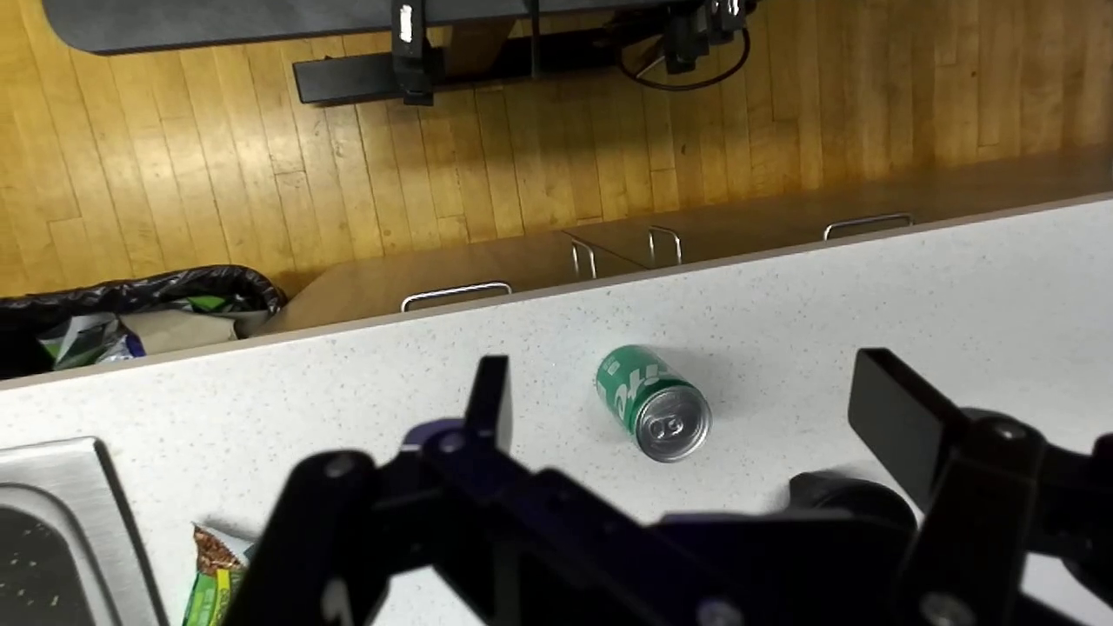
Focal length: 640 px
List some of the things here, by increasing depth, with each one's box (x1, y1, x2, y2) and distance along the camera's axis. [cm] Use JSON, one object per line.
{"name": "green soda can", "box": [596, 345, 711, 463], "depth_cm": 41.7}
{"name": "stainless steel sink", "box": [0, 438, 165, 626], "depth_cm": 46.7}
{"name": "green snack bag", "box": [183, 524, 251, 626], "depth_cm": 47.2}
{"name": "black round object", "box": [789, 471, 916, 532], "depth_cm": 54.1}
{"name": "black trash bin", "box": [0, 265, 287, 380], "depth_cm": 81.6}

